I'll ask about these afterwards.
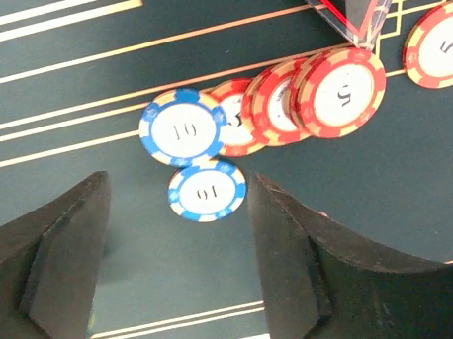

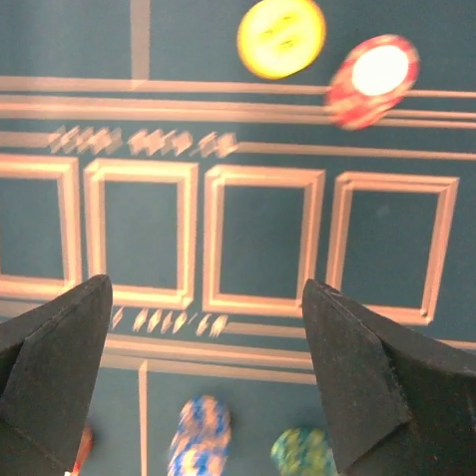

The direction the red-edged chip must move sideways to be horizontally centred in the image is left.
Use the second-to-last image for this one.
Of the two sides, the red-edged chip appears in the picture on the right.
